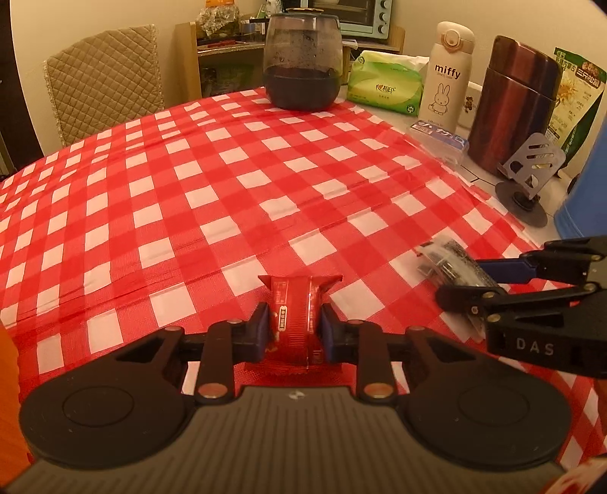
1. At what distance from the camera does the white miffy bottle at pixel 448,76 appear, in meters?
About 0.315 meters.
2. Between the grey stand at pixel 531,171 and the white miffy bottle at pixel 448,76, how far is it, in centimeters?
About 18.4 centimeters.
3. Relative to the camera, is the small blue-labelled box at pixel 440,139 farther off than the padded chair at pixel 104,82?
No.
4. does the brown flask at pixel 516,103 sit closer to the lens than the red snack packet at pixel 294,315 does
No.
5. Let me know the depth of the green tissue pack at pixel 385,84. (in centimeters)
About 42.8 centimeters.
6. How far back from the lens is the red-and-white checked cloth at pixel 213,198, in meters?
About 0.253 meters.
